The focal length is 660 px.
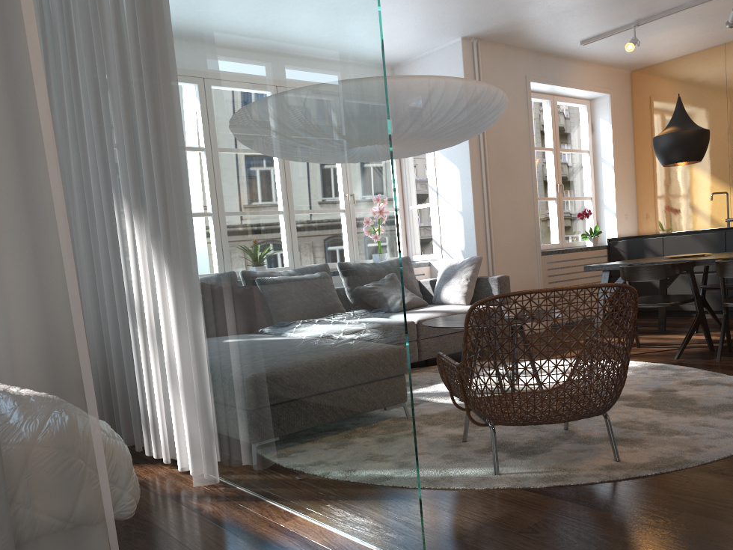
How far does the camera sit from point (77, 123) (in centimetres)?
344

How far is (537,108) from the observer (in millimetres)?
51801

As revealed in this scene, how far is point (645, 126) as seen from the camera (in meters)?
7.77

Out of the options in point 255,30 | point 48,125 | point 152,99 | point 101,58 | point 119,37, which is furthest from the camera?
point 101,58

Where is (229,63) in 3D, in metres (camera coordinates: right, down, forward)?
(-0.48, -0.73, 2.37)

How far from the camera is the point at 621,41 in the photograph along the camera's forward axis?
6.67 m

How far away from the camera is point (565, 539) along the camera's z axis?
190cm

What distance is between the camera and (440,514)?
217 centimetres

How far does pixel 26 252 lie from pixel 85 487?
0.46m

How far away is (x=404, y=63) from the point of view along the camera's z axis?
6718 millimetres

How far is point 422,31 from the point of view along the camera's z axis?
5.88 metres

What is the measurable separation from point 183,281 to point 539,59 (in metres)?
5.39

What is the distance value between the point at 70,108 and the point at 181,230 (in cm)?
141

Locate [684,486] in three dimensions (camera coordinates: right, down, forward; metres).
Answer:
(1.10, 0.73, 2.23)

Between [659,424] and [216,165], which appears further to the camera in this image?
[659,424]

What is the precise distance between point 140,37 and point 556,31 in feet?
15.0

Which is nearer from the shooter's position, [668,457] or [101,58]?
[668,457]

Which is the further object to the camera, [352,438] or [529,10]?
[529,10]

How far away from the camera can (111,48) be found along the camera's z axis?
9.80 feet

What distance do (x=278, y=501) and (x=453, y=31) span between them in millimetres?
4737

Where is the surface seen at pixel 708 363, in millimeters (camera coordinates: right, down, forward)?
(2268, 584, 4329)

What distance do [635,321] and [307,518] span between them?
4.66 ft

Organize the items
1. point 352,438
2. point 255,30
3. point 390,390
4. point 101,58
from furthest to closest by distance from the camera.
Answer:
point 101,58 > point 255,30 > point 352,438 > point 390,390
